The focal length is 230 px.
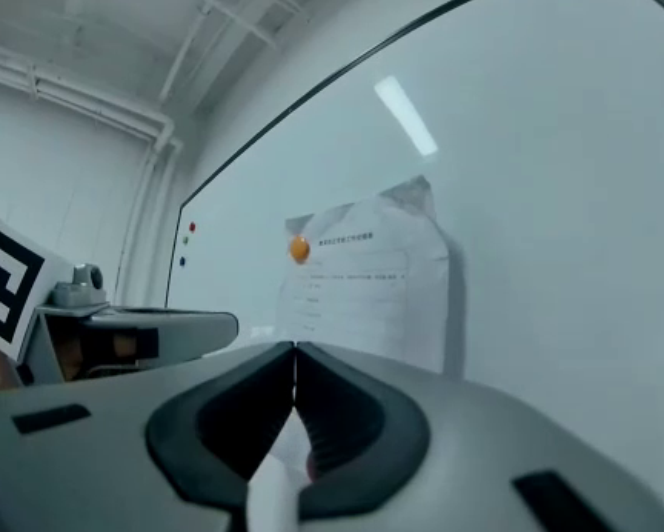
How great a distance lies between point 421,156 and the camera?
7.94 inches

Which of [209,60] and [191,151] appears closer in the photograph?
[209,60]

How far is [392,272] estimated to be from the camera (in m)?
0.207

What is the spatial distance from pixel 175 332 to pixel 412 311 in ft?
0.578

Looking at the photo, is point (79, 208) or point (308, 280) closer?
point (308, 280)

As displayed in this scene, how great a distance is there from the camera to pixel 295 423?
0.802 ft

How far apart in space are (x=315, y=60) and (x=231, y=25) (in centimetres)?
106.1

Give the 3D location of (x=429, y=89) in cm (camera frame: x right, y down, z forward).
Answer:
(11.0, -17.8, 19.9)

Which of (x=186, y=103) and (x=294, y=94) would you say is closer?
(x=294, y=94)

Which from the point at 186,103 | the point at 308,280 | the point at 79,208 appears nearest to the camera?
the point at 308,280

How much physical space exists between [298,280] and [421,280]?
14.6 centimetres

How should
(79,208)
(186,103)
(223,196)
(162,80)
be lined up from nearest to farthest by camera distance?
1. (223,196)
2. (79,208)
3. (162,80)
4. (186,103)

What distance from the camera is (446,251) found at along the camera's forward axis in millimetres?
179

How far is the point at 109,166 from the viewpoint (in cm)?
130.4

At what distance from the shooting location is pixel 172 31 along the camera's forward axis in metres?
1.131

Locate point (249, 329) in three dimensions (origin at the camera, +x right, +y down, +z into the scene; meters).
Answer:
(-0.122, 0.100, 0.337)

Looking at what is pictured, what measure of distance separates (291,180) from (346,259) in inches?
6.36

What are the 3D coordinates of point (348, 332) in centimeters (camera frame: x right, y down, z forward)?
(1.6, 6.5, 22.6)

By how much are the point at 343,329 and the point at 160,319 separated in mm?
162

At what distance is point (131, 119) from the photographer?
1.265m

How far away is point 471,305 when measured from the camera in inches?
6.51

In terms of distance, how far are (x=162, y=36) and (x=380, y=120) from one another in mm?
2635

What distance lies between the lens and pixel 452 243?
0.179m
